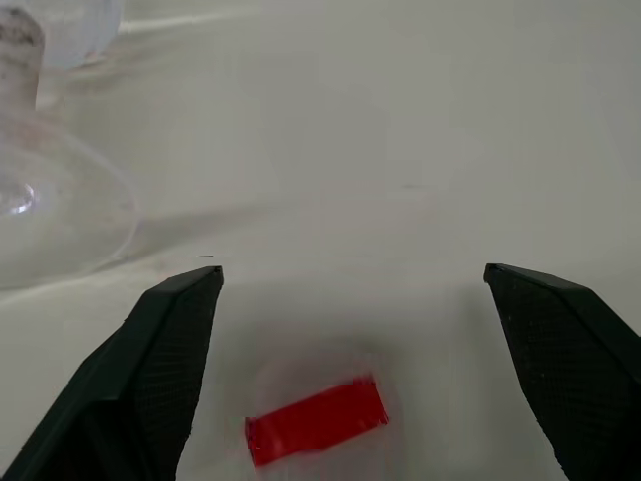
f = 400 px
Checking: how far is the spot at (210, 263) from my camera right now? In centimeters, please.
About 13.0 centimeters.
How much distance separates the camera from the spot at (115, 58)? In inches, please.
About 7.6 inches.
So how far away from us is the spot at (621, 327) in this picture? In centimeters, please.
About 6.6 centimeters.
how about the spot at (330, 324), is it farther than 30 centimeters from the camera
No.
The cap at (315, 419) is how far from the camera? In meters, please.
About 0.092 meters.
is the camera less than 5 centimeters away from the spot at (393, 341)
No.
